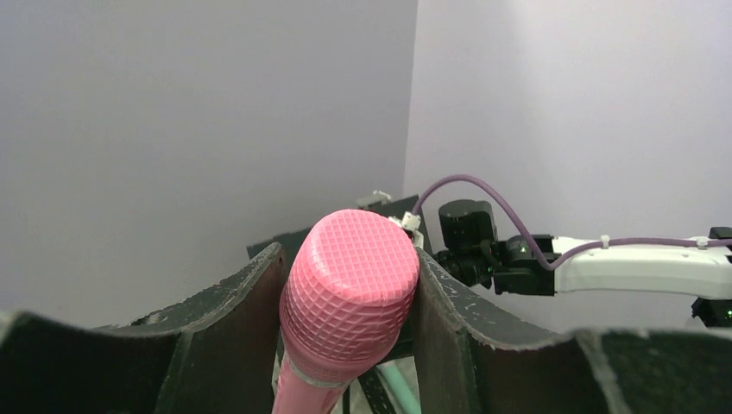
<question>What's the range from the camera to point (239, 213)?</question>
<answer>83.2 cm.</answer>
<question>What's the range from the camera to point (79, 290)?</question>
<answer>66.4 cm.</answer>
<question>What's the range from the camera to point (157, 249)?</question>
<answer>73.5 cm.</answer>
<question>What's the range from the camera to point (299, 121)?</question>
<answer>85.7 cm.</answer>
